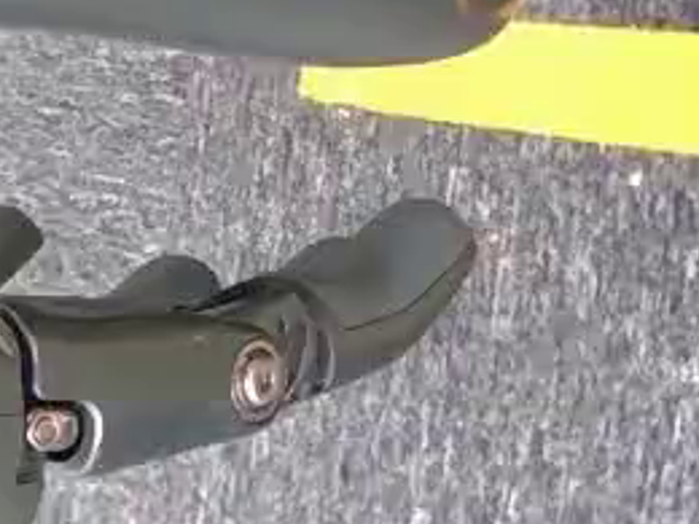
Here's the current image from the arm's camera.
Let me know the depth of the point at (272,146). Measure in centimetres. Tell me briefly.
77.1 cm from the camera.
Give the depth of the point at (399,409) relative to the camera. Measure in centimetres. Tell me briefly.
Looks like 72.4 cm.
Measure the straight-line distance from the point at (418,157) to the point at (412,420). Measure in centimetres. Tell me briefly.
Straight line: 15.7 cm.
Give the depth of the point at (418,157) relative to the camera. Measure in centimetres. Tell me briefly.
71.2 cm, roughly.
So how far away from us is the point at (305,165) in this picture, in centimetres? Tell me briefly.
Looks like 75.7 cm.
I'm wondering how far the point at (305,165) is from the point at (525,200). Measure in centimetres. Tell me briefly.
About 15.2 cm apart.
